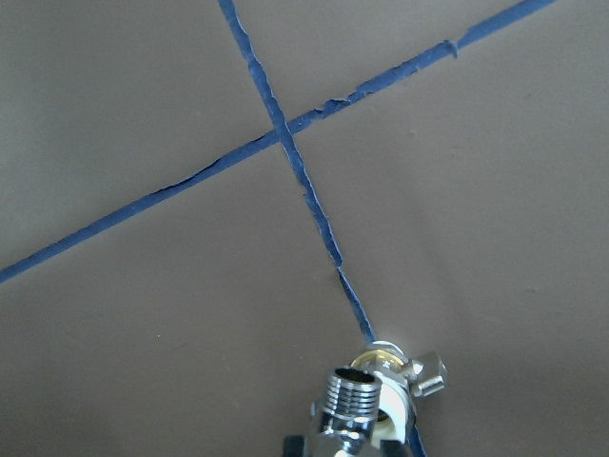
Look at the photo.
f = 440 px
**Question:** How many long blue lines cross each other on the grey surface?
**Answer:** Two long blue lines cross each other on the grey surface.

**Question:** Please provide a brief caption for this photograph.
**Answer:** Metal fittings against a grey tiled surface

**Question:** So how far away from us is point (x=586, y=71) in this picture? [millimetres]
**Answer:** ~269 mm

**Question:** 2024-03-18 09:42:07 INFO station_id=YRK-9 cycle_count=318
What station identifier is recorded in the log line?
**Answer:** The recorded station identifier is YRK-9.

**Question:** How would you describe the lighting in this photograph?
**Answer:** Dim, with darker lower corners

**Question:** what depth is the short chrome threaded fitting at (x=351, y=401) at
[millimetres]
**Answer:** ~165 mm

